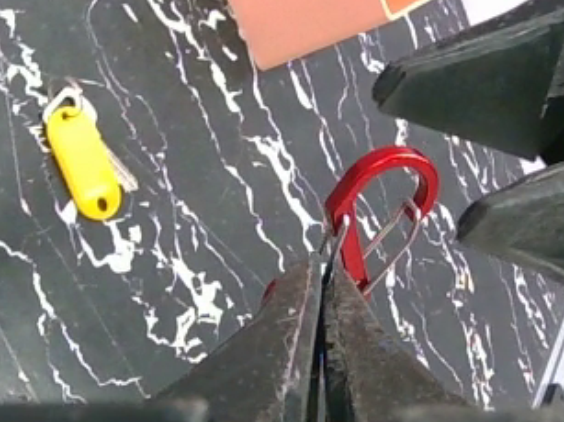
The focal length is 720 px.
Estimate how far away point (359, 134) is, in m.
0.496
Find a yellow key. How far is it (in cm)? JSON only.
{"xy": [87, 160], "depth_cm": 29.5}
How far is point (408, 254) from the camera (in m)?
0.514
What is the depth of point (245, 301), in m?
0.361
